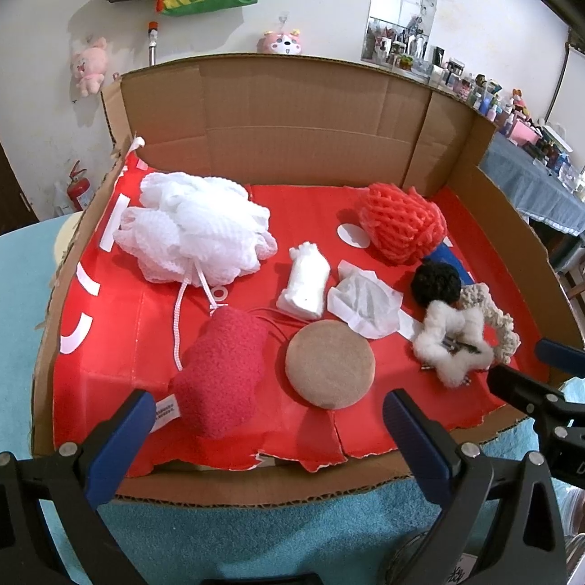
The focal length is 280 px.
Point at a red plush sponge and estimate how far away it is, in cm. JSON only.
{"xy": [223, 374], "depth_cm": 13.3}
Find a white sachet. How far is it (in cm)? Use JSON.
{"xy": [365, 302], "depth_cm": 17.0}
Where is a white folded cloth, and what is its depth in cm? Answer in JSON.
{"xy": [306, 284], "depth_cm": 16.8}
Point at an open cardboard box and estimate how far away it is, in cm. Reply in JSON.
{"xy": [290, 135], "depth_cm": 21.5}
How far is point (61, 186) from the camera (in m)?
1.039
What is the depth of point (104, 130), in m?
0.876
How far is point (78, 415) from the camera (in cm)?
10.9
